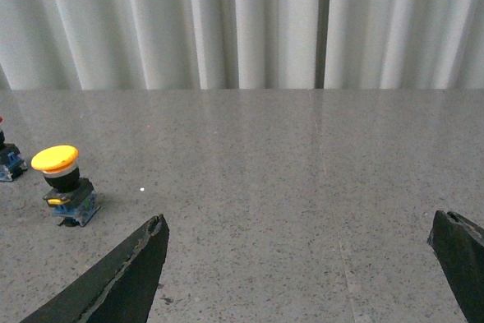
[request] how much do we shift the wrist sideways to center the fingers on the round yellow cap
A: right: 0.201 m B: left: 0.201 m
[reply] B
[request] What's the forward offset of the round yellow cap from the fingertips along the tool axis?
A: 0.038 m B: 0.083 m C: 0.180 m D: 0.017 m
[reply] C
